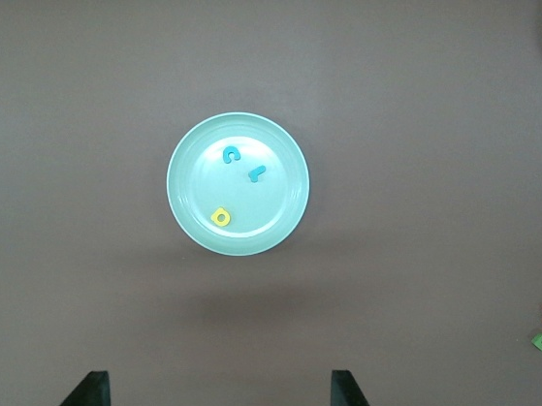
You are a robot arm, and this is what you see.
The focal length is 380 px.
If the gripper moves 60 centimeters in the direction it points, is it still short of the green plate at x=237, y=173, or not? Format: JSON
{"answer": false}
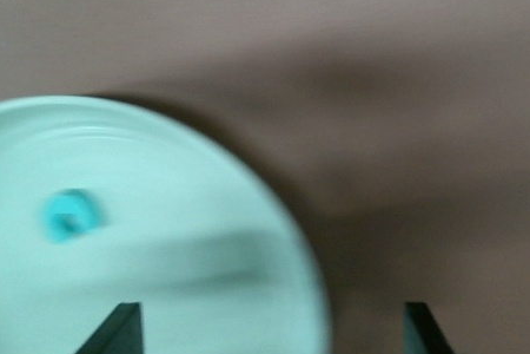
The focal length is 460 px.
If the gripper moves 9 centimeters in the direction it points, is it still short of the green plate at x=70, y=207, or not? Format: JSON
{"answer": false}
